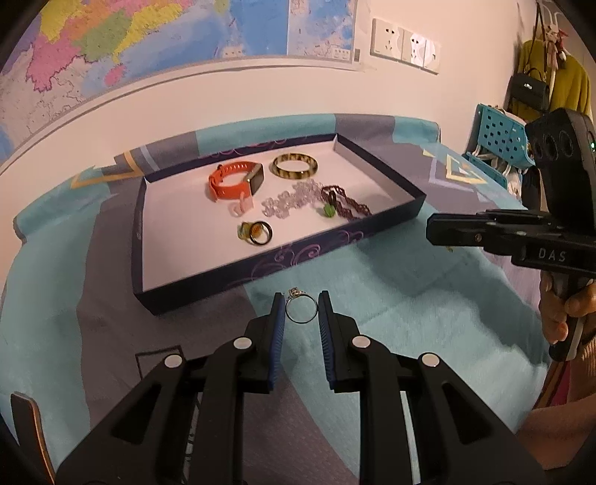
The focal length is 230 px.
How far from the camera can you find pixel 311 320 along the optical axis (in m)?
0.161

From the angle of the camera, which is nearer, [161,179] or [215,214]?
[215,214]

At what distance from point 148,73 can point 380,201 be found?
1.249ft

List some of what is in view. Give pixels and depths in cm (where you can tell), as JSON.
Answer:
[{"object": "clear bead string", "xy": [289, 198]}, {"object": "brown bangle", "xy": [295, 167]}, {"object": "dark woven bracelet", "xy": [345, 205]}, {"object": "black ring", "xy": [259, 232]}, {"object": "navy tray", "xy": [306, 254], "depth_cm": 18.9}, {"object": "orange watch", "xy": [233, 182]}]

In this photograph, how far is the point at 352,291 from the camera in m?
0.179

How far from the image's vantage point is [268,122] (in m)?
0.348

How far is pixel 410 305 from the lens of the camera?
170mm

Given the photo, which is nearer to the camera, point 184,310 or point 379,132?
point 184,310

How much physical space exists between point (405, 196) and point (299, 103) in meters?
0.253

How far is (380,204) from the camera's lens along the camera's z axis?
26.2 centimetres

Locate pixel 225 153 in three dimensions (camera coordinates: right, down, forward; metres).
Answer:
(-0.099, -0.116, 0.279)

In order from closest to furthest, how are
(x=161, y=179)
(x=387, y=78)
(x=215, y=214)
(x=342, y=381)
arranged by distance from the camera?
(x=342, y=381) < (x=215, y=214) < (x=161, y=179) < (x=387, y=78)

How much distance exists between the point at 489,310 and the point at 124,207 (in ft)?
1.444

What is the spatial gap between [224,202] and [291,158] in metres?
0.129

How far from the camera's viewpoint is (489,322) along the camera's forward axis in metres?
0.152

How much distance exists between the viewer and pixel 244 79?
0.957ft

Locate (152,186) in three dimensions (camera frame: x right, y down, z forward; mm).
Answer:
(-191, -70, 248)

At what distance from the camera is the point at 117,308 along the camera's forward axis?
14.6cm
